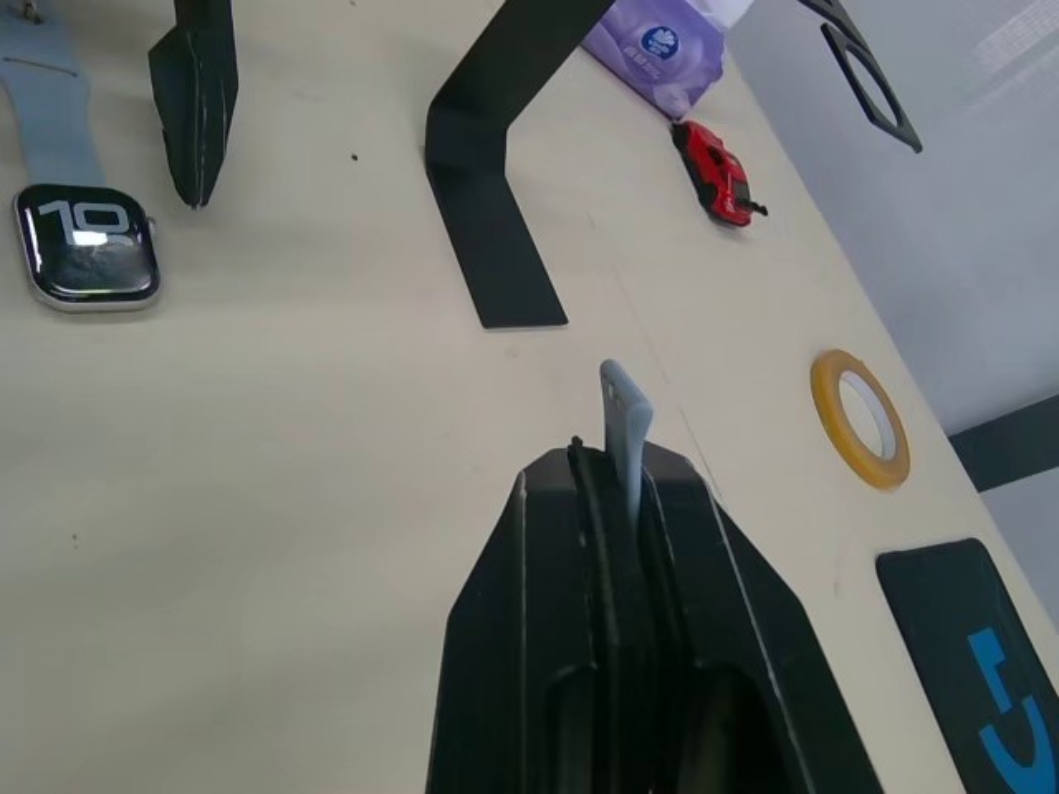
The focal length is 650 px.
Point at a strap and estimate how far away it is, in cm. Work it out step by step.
Position in the image: (626, 432)
Edge pixels: (624, 371), (637, 514)
Size in the image = √((637 - 624)² + (514 - 371)²) = 144 px
Actual size ≈ 1.7 cm
Depth = focal length × actual size / size in the image = 650 × 1.7 / 144 = 7.7 cm
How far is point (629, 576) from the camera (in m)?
0.07
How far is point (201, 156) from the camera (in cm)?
20.6
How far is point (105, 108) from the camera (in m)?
0.23
